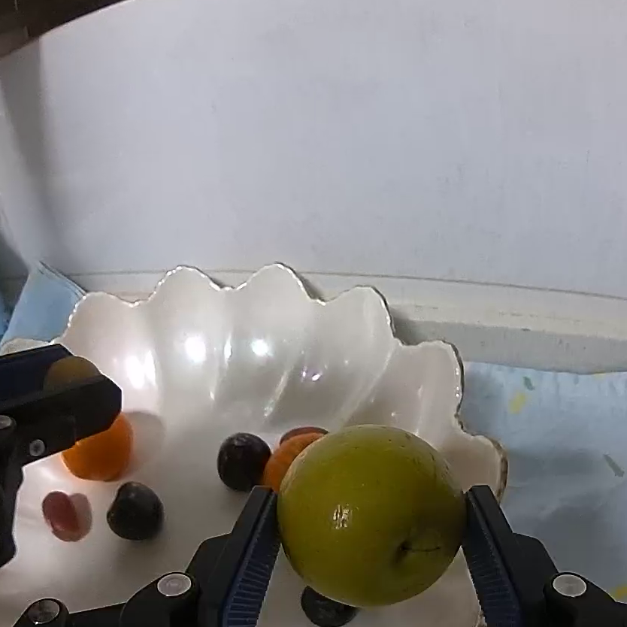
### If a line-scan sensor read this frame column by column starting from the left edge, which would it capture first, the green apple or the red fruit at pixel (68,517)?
the red fruit

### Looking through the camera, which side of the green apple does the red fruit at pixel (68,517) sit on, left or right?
left

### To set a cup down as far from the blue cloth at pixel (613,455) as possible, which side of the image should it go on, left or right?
left

